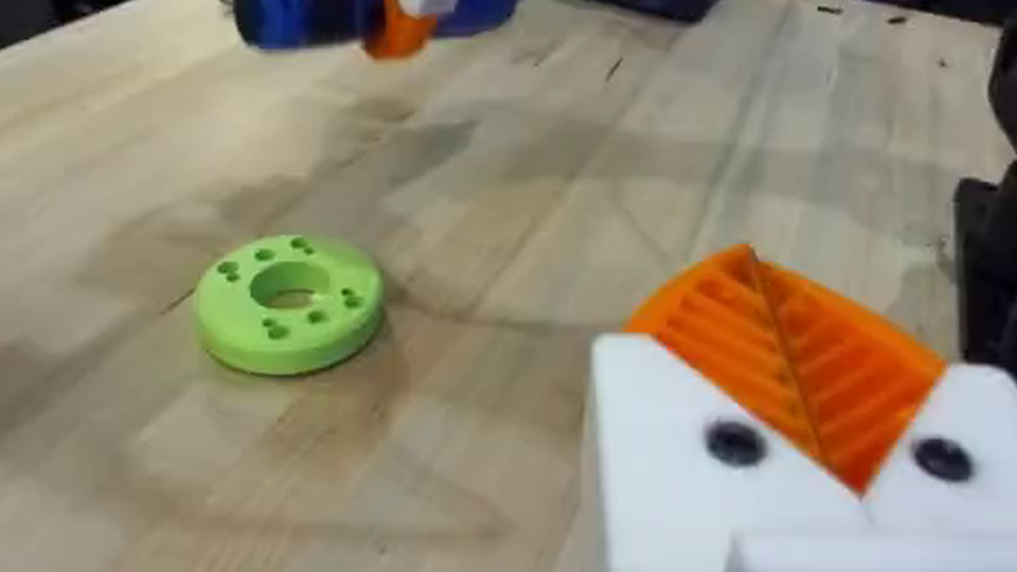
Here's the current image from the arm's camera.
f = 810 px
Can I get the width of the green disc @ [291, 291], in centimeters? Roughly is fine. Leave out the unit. 8
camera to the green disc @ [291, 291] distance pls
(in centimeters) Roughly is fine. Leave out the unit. 42
